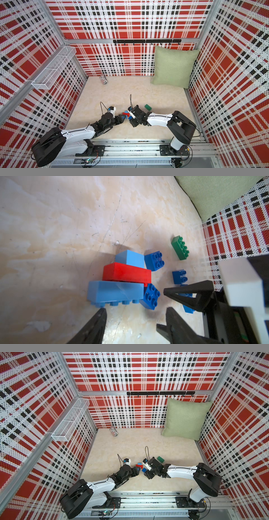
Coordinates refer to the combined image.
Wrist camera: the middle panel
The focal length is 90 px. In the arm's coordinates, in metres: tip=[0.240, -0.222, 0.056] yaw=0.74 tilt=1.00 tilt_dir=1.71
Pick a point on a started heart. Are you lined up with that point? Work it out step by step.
Started heart: pixel (125, 276)
Where the gripper would land if lowered vertically: (112, 306)
Error right in the picture ≈ -0.004 m
Error up in the picture ≈ 0.035 m
Picture right, in the arm's axes = (cos(yaw), sin(yaw)) = (cos(0.74), sin(0.74)) = (0.738, 0.674)
Picture up, in the arm's axes = (-sin(yaw), cos(yaw)) = (-0.674, 0.738)
Move = error right · picture right + error up · picture up = -0.004 · (0.738, 0.674) + 0.035 · (-0.674, 0.738) = (-0.027, 0.023) m
New position = tip + move = (0.240, -0.222) + (-0.027, 0.023) = (0.213, -0.199) m
Distance to move = √((-0.027)² + 0.023²) = 0.035 m
Lined up (within 0.02 m)? 0.035 ≥ 0.02, so no
